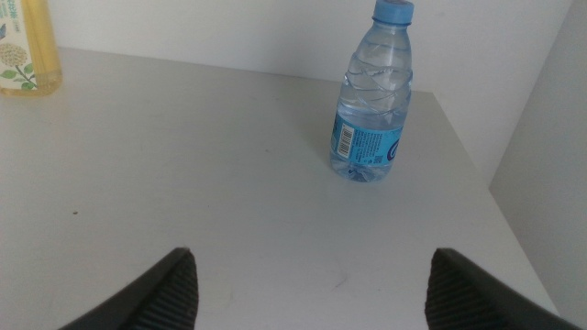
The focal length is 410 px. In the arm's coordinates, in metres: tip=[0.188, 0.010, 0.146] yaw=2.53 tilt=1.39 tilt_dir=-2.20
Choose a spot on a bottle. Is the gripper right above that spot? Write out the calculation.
Bottle: at (376, 88)
Where the gripper would land: below the image
Offset right in the image: about 0.069 m
Offset up in the image: about 0.259 m
Image right, in the arm's axes = (cos(yaw), sin(yaw)) = (cos(2.53), sin(2.53)) = (-0.819, 0.574)
Image up, in the arm's axes = (-sin(yaw), cos(yaw)) = (-0.574, -0.819)
Move = offset right * image right + offset up * image up = 0.069 * (-0.819, 0.574) + 0.259 * (-0.574, -0.819) = (-0.205, -0.173) m
Target = tip + move = (0.188, 0.010) + (-0.205, -0.173) = (-0.017, -0.163) m
Length of the move = sqrt((-0.205)^2 + (-0.173)^2) = 0.268 m
Lined up (within 0.02 m)? 0.268 >= 0.02, so no
